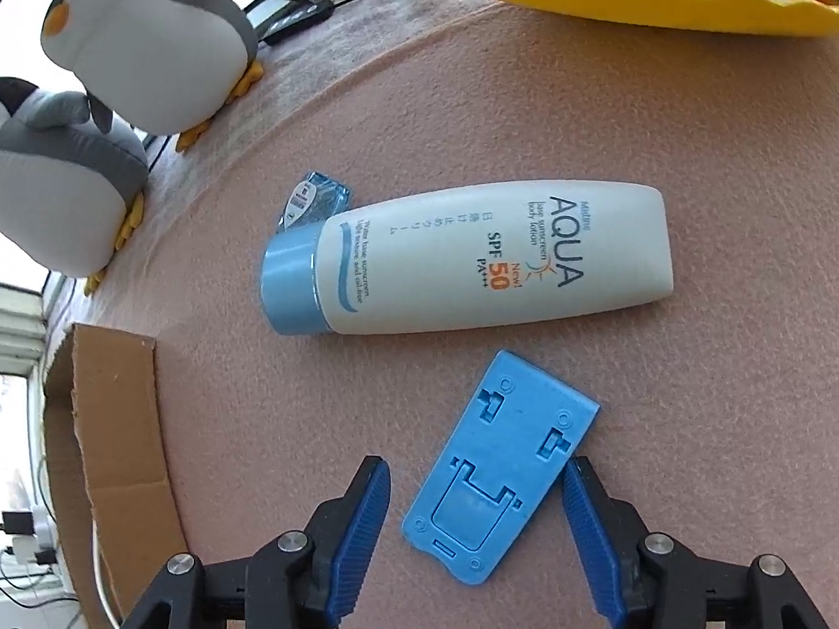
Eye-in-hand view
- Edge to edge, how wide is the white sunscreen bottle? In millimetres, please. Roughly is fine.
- About 45mm.
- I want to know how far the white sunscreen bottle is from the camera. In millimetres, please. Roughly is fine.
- About 113mm.
